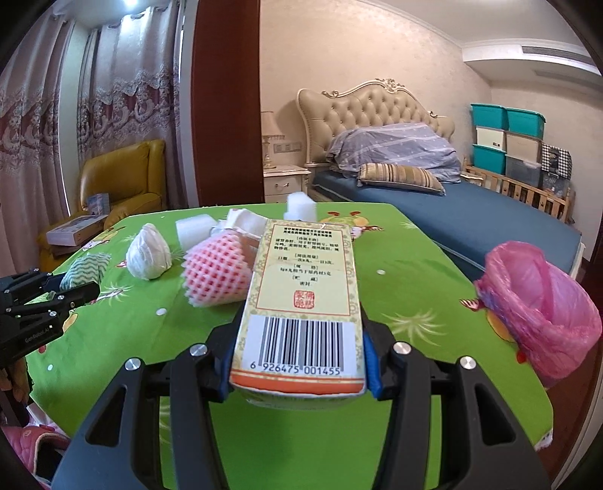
Judging by eye, the spot at (374, 440) is 0.11 m from the camera.
The segment joining the spot at (422, 113) and the spot at (363, 197) has a length of 1.77 m.
Of the spot at (419, 125) and the spot at (312, 413), the shallower in depth is the spot at (312, 413).
